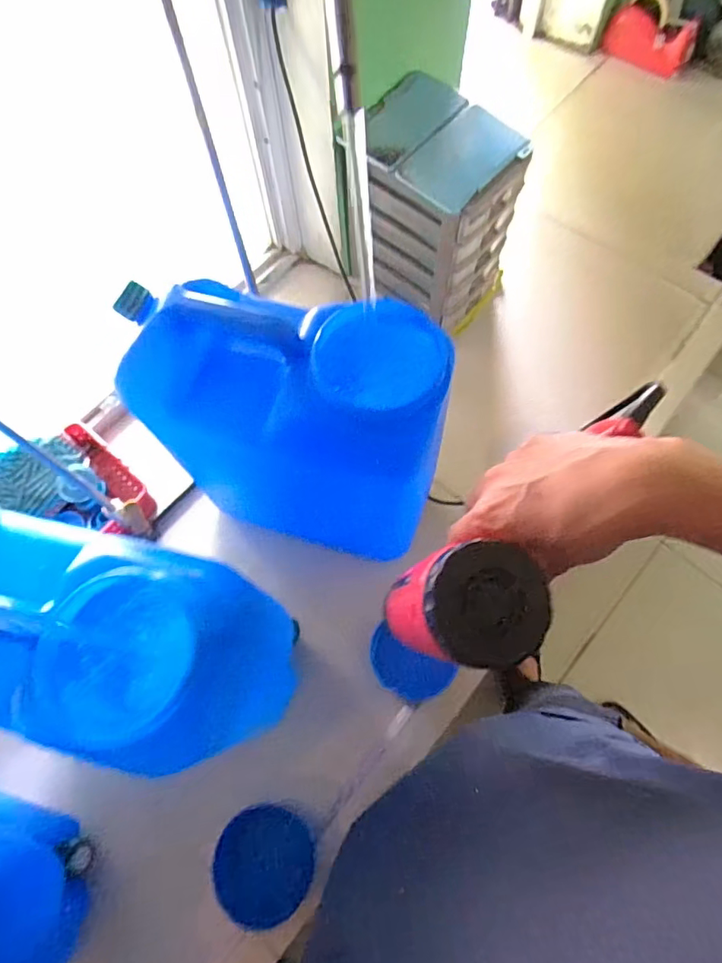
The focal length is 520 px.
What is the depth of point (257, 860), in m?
0.626
